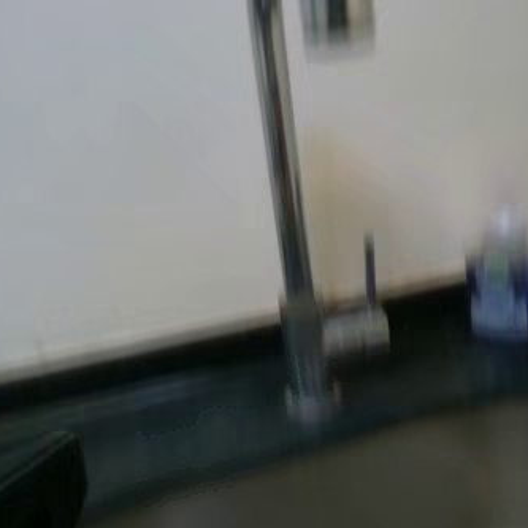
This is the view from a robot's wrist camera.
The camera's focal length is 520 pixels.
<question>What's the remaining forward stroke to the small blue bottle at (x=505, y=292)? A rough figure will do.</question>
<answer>About 14 in along the axis.</answer>
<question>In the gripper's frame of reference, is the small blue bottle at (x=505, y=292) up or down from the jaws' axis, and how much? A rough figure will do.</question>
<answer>Shift 6 in down.</answer>
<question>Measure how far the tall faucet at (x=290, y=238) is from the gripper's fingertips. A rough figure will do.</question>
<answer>12 in.</answer>
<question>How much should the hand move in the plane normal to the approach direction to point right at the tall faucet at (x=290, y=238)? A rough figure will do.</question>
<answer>You'd move 2 in left and 3 in down.</answer>
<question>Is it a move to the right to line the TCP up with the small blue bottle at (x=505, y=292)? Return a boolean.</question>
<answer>true</answer>
